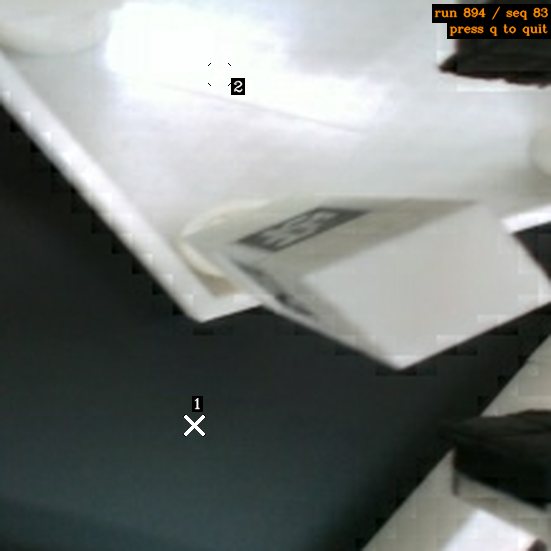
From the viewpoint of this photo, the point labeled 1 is 19.1 cm away.
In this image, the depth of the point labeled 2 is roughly 19.5 cm.
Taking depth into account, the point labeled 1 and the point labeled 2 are 16.9 cm apart.
